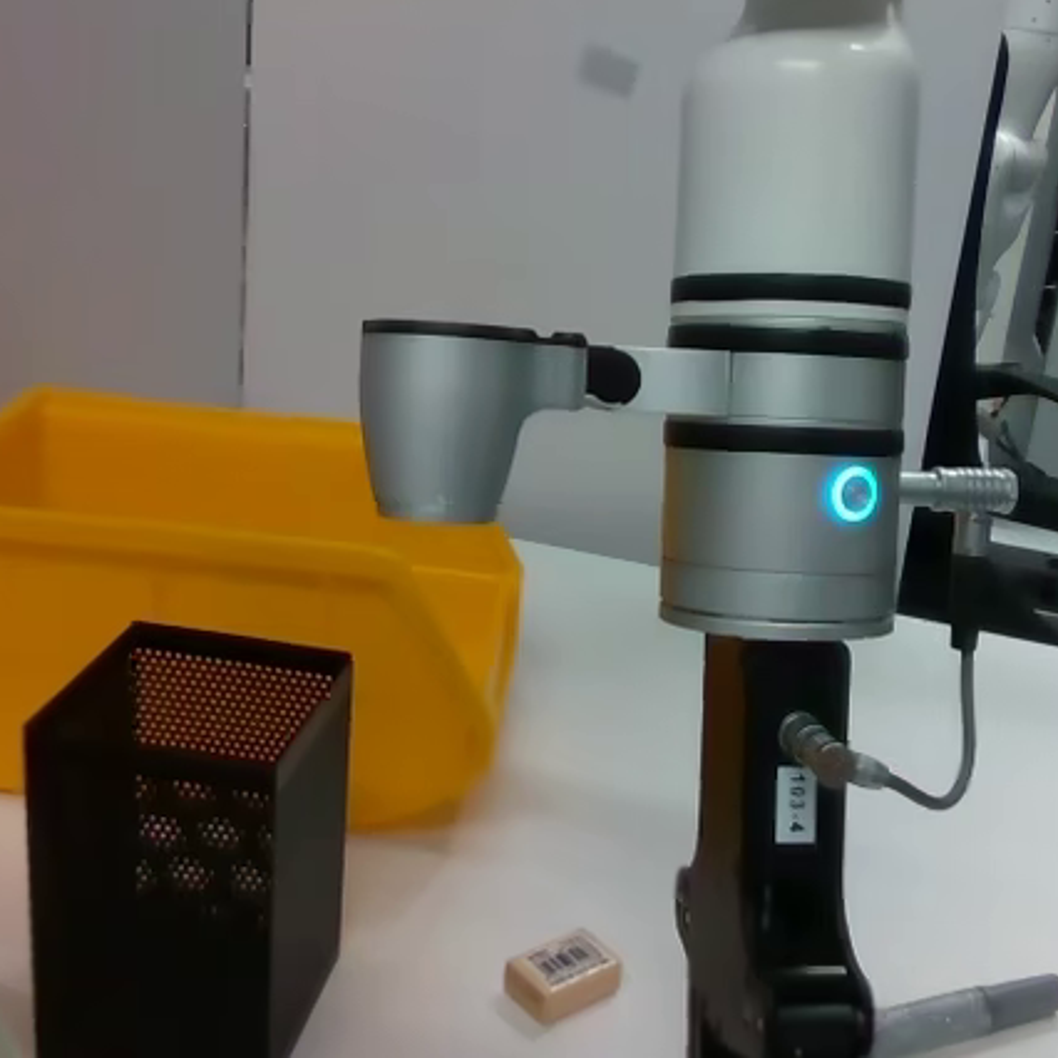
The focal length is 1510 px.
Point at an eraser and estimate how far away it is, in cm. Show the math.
Pixel: (562, 969)
Opposite edges: (515, 1000), (613, 951)
Size in the image = sqrt((613 - 515)**2 + (1000 - 951)**2) = 110 px
Real size ~ 3.5 cm
Distance = focal length * real size / size in the image = 1510 * 3.5 / 110 = 48.0 cm
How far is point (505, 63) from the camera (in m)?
0.81
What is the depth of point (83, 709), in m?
0.44
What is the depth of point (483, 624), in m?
0.63
